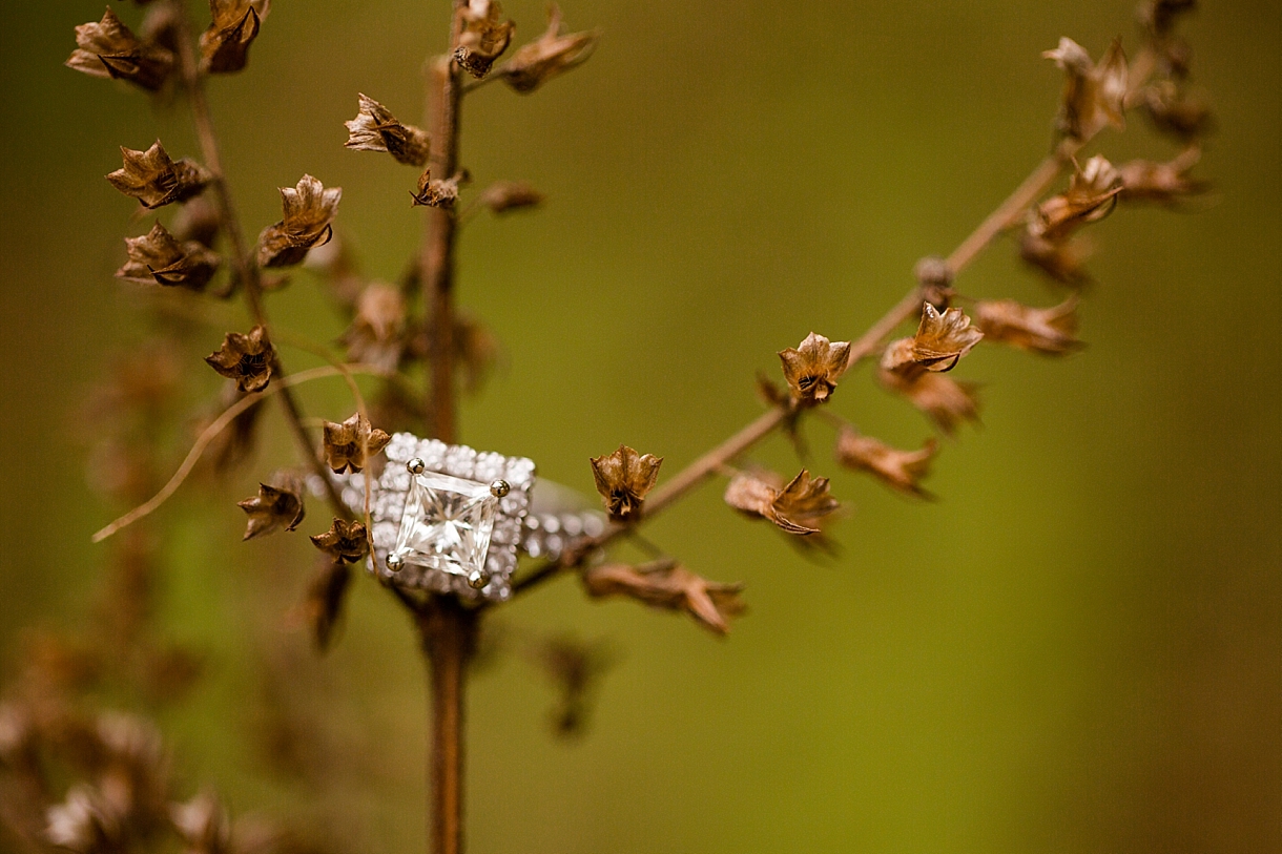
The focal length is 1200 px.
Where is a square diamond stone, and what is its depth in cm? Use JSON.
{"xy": [447, 523], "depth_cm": 7.3}
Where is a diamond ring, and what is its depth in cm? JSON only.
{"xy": [459, 518], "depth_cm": 7.3}
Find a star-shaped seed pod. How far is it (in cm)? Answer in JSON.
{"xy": [669, 590], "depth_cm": 7.8}
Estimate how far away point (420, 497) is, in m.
0.07
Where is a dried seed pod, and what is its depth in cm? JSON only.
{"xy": [158, 178], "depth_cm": 7.2}
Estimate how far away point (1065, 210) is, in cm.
7.6
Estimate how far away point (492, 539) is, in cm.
7.4
